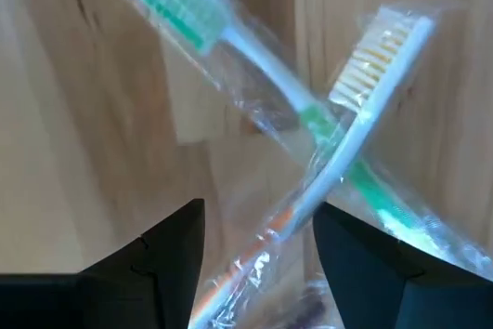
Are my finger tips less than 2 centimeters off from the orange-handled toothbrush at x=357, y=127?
Nope
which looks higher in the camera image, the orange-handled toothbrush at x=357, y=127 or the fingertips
The orange-handled toothbrush at x=357, y=127
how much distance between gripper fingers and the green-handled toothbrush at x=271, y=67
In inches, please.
2.1
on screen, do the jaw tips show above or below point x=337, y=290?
Above
